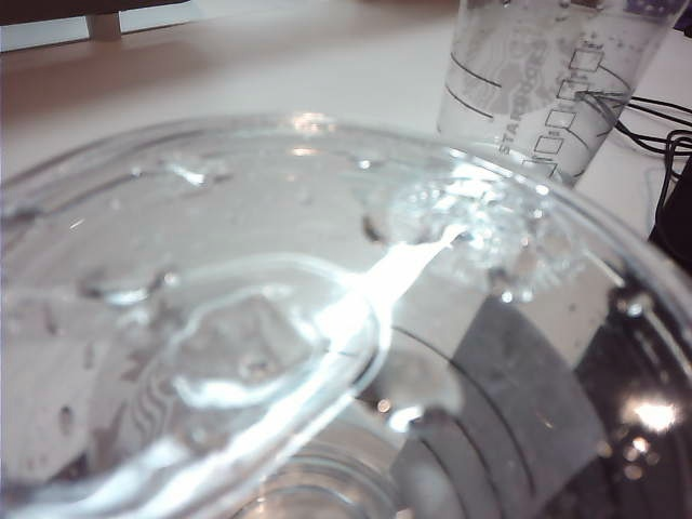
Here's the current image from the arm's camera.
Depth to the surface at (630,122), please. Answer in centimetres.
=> That's 43.6 centimetres.
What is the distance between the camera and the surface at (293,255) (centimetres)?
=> The depth is 23.6 centimetres.
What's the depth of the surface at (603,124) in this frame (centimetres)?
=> Roughly 20.6 centimetres.
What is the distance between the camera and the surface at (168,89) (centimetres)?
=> Approximately 34.3 centimetres.
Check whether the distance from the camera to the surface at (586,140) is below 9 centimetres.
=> No.
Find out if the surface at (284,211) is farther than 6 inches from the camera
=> Yes.
